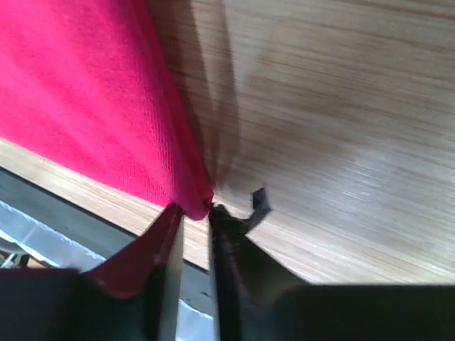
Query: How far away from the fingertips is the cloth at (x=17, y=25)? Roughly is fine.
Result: roughly 9 cm
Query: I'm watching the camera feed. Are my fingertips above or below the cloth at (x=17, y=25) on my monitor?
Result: below
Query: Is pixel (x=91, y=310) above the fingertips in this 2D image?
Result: no
